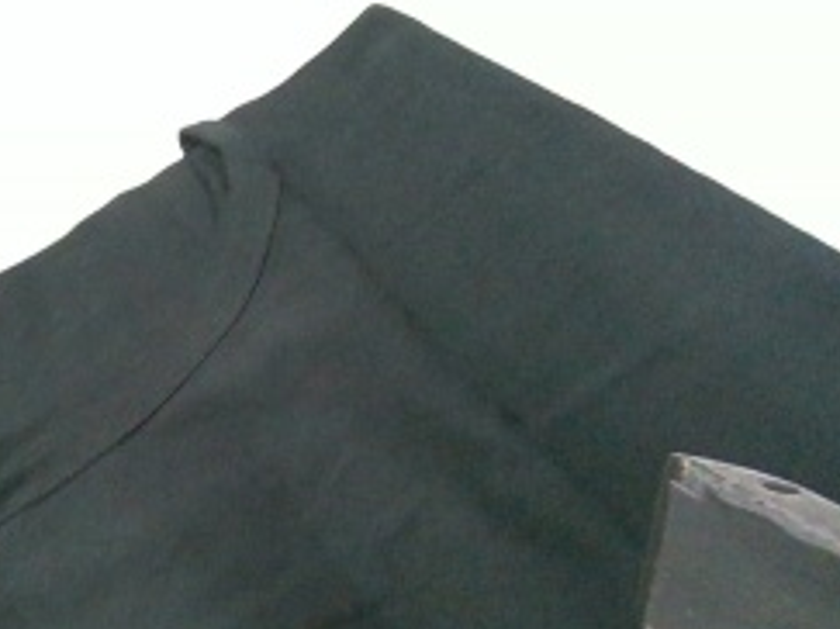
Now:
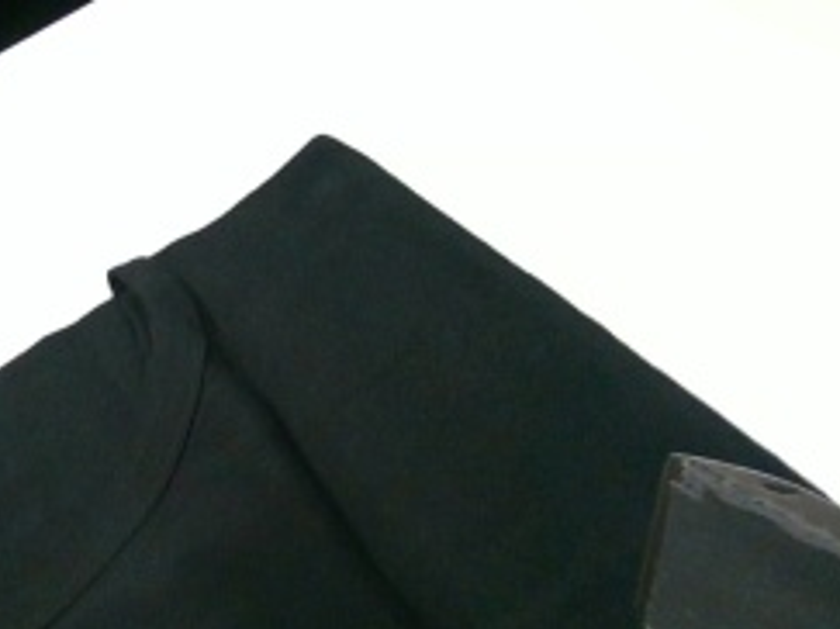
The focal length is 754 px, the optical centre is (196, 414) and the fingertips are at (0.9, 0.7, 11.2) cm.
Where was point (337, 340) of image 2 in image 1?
[400, 175]
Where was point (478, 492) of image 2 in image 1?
[539, 289]
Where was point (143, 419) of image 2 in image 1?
[220, 252]
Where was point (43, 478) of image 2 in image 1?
[128, 308]
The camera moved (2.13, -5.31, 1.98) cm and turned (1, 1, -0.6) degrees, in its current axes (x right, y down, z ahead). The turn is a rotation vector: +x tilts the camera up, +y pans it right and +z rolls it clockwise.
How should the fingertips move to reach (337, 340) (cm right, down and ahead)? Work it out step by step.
Same point in image 1: (400, 175)
Lens distortion: small
Corrected for the turn = (400, 175) rotated by (-1, -1, 0.6) degrees = (387, 193)
Disparity in y = 193 - 340 = -147 px
Pixels from centre = 193 - 414 = -221 px
Depth = (focal length * move down - pixels from centre * move ahead) / disparity = (754 * (-5.31) - (-221) * 1.98) / (-147) = (-4003.74 - (-437.58)) / (-147) = -3566.16 / (-147) = 24.3 cm
Right of the camera = (x - centre x) * depth / focal length = (337 - 196) * 24.3 / 754 = 4.5 cm
Down from the camera = (y - centre y) * depth / focal length = (340 - 414) * 24.3 / 754 = -2.4 cm
From the fingertips = (right, down, depth) - fingertips = (4.5, -2.4, 24.3) - (0.9, 0.7, 11.2) = (3.6, -3.1, 13.1) cm
Between the fingers? no
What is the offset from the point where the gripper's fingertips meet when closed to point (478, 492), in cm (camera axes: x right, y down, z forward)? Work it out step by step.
Same point in image 1: (539, 289)
Lens distortion: small
Corrected for the turn = (539, 289) rotated by (-1, -1, 0.6) degrees = (524, 307)
Disparity in y = 307 - 492 = -185 px
Pixels from centre = 307 - 414 = -107 px
Depth = (focal length * move down - pixels from centre * move ahead) / disparity = (754 * (-5.31) - (-107) * 1.98) / (-185) = (-4003.74 - (-211.86)) / (-185) = -3791.88 / (-185) = 20.5 cm
Right of the camera = (x - centre x) * depth / focal length = (478 - 196) * 20.5 / 754 = 7.7 cm
Down from the camera = (y - centre y) * depth / focal length = (492 - 414) * 20.5 / 754 = 2.1 cm
From the fingertips = (right, down, depth) - fingertips = (7.7, 2.1, 20.5) - (0.9, 0.7, 11.2) = (6.8, 1.4, 9.3) cm
Between the fingers? no
